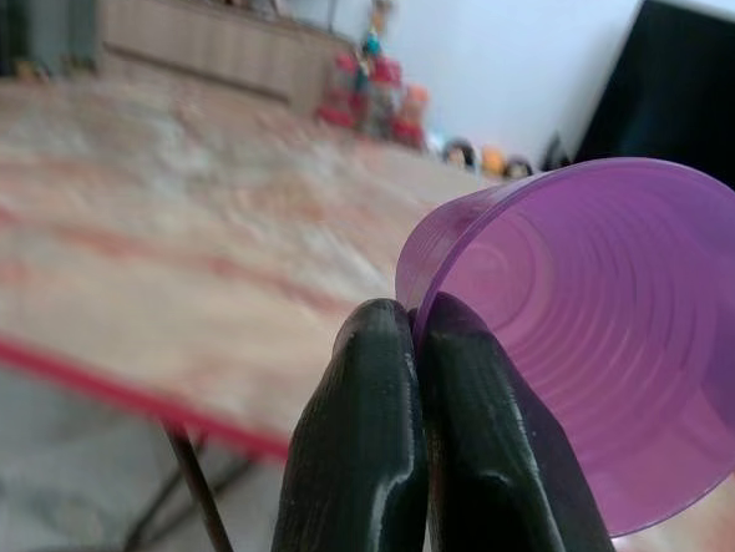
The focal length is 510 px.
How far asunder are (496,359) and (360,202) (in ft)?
1.848

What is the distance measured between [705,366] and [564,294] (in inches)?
1.70

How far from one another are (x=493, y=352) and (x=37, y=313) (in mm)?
290

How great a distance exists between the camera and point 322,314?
1.165 feet

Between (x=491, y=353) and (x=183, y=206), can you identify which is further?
(x=183, y=206)

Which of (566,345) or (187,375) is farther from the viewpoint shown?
(187,375)

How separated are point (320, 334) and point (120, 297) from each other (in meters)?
0.127

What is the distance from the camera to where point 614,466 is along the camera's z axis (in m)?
0.124

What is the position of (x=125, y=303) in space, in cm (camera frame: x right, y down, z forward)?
(-14.9, 1.7, 30.9)

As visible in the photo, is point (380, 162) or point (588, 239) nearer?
point (588, 239)

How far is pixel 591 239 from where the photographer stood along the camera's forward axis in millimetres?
141

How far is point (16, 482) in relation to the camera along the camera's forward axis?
3.070 feet

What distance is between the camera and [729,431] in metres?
0.112

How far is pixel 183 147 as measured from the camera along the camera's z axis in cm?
63.0

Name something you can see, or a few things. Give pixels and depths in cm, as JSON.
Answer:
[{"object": "cup", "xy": [604, 343], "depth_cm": 14.4}]

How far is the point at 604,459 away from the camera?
0.127 m

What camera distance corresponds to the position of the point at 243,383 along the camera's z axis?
0.894 ft

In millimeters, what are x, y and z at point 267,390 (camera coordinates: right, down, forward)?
(-54, 62, 272)
